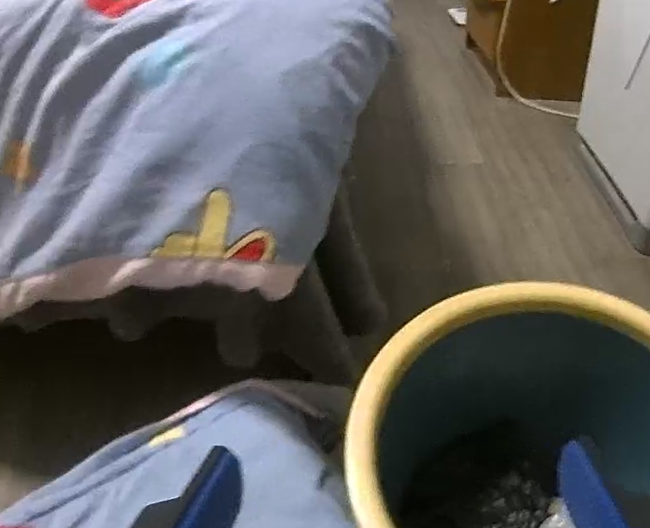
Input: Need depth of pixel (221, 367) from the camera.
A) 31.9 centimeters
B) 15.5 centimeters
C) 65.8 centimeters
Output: C
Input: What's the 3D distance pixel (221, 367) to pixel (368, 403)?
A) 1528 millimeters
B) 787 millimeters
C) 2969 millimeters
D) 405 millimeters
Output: D
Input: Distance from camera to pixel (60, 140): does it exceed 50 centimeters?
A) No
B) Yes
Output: A
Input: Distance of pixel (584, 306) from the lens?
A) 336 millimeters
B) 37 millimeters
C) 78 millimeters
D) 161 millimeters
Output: A
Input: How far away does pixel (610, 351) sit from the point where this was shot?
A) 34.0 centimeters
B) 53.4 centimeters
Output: A
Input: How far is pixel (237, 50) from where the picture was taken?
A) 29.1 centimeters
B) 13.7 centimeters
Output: A
